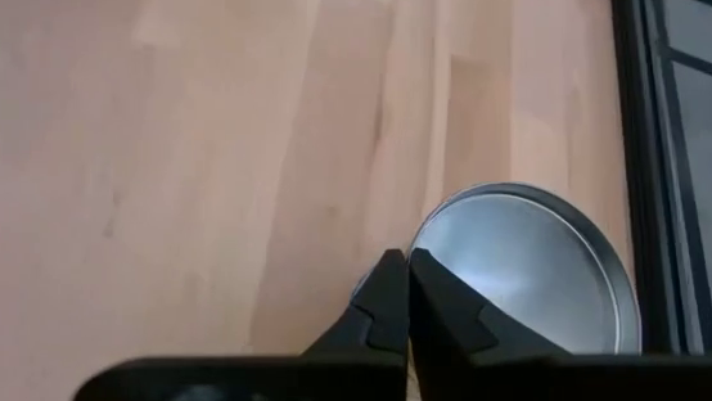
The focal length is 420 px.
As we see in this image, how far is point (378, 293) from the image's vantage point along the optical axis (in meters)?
0.079

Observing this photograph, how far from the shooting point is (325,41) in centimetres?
26.1

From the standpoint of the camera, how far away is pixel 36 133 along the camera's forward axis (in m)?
0.201

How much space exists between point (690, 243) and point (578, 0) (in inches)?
8.33

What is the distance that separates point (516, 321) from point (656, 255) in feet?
0.854

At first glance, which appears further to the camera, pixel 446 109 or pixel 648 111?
pixel 648 111

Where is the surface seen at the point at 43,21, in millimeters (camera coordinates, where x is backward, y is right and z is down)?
(-218, -160, -92)

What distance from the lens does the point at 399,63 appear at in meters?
0.271

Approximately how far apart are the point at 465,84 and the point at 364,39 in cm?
7.4

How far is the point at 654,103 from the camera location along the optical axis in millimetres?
306

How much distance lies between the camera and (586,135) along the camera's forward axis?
0.297 m

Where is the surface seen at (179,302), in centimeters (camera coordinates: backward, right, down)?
(-19.5, -8.2, 4.7)

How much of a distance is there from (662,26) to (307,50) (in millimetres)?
305

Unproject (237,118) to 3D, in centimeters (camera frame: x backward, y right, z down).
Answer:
(-23.0, -6.5, -4.4)

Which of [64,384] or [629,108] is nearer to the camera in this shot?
[64,384]

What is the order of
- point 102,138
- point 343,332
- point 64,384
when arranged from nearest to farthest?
point 343,332, point 64,384, point 102,138

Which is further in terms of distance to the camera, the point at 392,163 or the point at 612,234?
the point at 612,234

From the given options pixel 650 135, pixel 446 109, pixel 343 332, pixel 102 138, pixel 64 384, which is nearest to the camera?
pixel 343 332

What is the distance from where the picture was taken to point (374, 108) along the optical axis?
0.838ft

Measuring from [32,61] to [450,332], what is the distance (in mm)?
244

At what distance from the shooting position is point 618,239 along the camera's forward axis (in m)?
0.276

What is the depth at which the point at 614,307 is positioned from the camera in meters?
0.132
